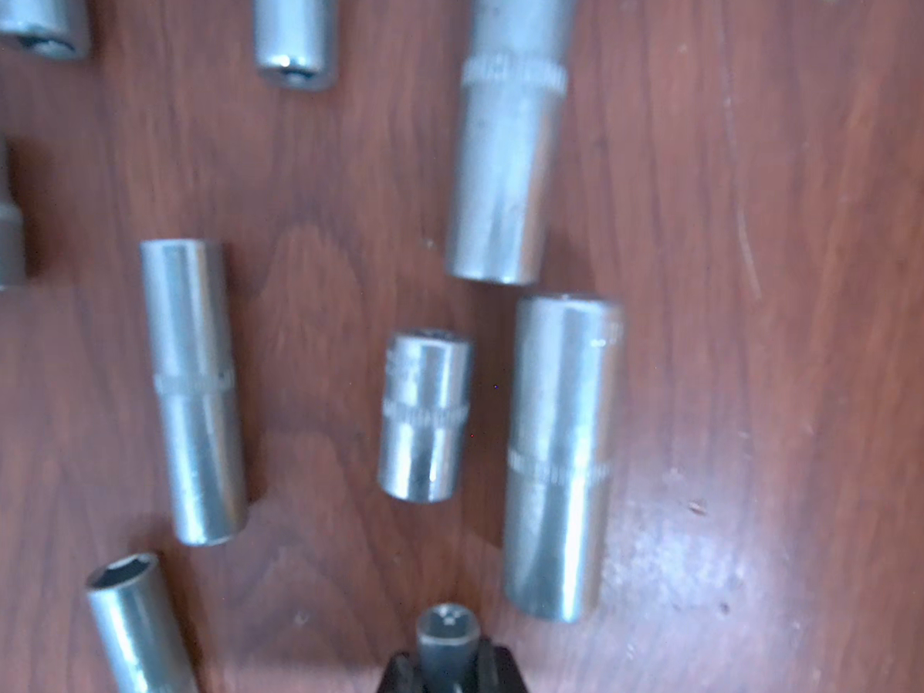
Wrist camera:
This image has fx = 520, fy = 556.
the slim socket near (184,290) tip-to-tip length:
48 mm
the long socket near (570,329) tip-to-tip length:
49 mm
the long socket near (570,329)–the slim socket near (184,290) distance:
60 mm
